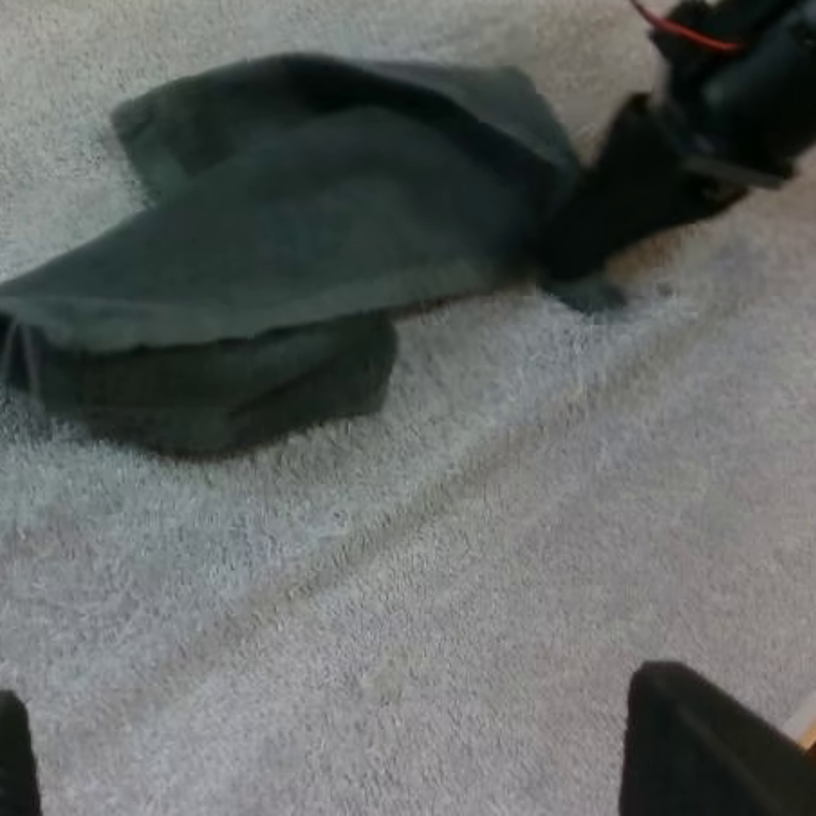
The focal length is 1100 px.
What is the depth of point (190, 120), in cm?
40.1
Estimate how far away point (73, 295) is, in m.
0.35
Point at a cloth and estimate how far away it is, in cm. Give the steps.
Pixel: (333, 192)
Edges: (138, 100), (390, 370)
Span in pixels = sqrt((390 - 138)^2 + (370 - 100)^2) = 369 px
Physical span: about 13.7 cm
Distance = focal length * physical span / span in pixels = 1100 * 13.7 / 369 = 40.8 cm
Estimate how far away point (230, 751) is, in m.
0.33
